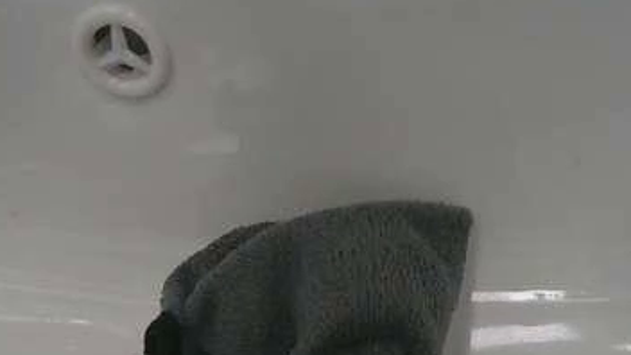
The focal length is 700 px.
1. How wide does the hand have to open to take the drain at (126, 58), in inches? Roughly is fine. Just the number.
1
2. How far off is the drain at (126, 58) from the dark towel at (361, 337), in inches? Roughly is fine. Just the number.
4
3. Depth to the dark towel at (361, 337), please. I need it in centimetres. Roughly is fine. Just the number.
18
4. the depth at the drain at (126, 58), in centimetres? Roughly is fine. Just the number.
19
